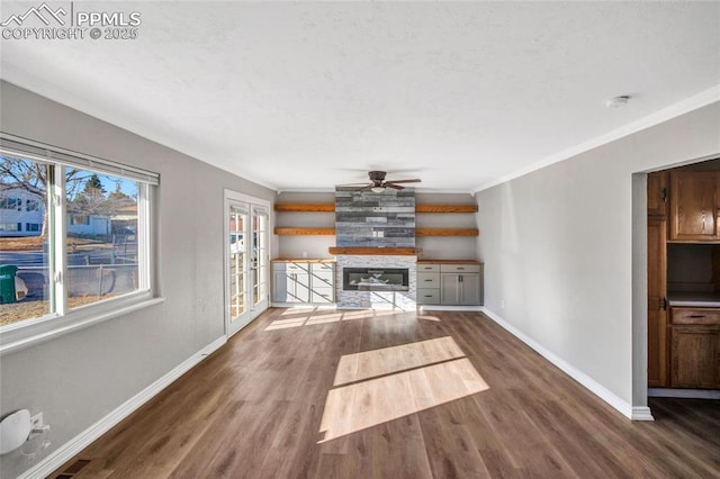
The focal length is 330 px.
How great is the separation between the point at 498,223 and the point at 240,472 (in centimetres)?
491

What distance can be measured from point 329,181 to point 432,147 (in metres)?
2.71

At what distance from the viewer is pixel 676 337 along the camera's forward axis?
289 cm

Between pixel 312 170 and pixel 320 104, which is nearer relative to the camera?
pixel 320 104

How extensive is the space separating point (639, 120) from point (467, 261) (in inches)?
164

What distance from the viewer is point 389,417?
8.71 feet

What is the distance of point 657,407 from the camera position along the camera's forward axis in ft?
9.18

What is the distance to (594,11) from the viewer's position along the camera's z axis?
131cm

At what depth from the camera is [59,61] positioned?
5.65 ft

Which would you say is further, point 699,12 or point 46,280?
point 46,280

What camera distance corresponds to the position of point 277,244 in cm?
691

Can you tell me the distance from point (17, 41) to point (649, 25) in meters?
2.85

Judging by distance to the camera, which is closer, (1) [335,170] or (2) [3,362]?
(2) [3,362]

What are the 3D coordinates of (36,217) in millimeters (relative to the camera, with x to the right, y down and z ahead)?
(-2064, -140, 2078)

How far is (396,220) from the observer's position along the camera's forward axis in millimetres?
6586

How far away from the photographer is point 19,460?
6.08 feet

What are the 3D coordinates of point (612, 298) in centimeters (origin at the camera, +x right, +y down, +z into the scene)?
(223, 52, 287)

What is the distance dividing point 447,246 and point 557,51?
5458 millimetres

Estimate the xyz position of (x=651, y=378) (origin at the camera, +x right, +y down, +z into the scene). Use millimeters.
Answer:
(2637, 1255, 2941)

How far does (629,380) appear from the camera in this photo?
2664 mm

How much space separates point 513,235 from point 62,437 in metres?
5.24

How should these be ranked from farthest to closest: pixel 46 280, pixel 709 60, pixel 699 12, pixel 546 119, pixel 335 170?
pixel 335 170, pixel 546 119, pixel 46 280, pixel 709 60, pixel 699 12

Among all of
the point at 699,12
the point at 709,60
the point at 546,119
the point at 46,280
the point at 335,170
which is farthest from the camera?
the point at 335,170
